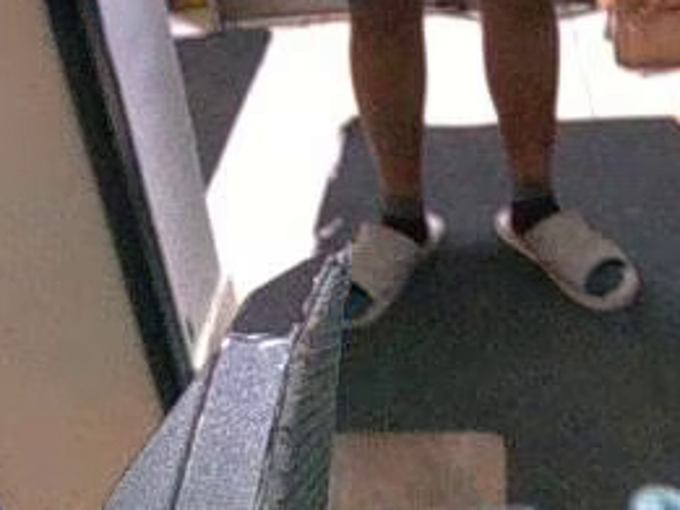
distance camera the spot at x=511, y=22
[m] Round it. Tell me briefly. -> 1.3 metres.
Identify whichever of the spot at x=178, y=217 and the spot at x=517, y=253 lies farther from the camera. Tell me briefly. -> The spot at x=517, y=253, I'd say.
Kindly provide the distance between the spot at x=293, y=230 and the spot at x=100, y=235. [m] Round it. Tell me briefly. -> The distance is about 0.5 metres.
